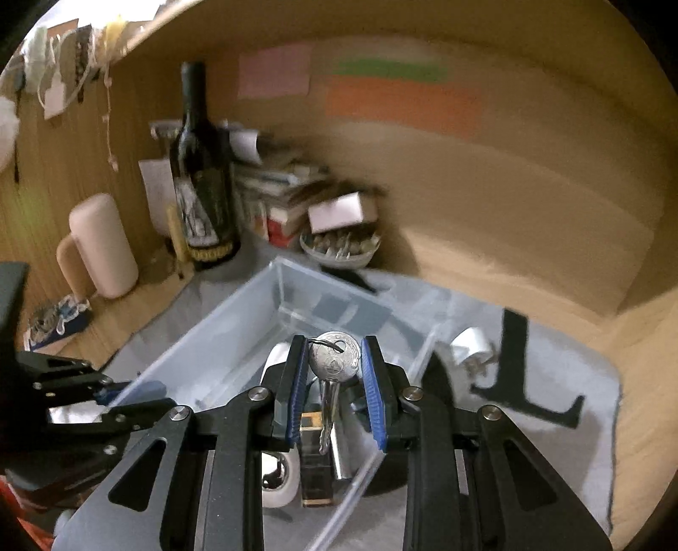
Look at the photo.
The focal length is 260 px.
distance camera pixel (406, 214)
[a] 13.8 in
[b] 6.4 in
[a] 13.8 in
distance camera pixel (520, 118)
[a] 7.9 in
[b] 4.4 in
[a] 7.9 in
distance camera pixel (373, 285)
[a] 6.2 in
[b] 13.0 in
[b] 13.0 in
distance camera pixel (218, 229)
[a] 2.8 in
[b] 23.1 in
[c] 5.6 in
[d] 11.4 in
[d] 11.4 in
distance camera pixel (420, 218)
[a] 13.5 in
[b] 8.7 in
[a] 13.5 in
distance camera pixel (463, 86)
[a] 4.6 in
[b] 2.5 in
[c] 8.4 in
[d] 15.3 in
[c] 8.4 in
